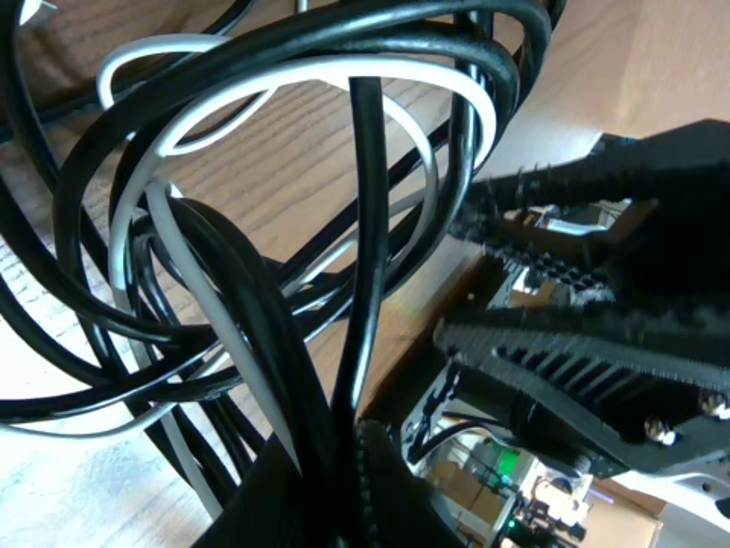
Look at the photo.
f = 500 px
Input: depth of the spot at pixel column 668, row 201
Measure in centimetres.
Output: about 14.3 cm
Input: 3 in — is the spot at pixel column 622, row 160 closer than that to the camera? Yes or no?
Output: no
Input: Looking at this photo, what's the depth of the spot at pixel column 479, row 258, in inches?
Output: about 19.2 in
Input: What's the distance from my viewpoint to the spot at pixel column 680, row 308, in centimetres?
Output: about 11.1 cm
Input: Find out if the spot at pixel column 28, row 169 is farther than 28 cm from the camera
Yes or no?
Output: no
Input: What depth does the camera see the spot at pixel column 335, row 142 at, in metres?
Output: about 0.236 m
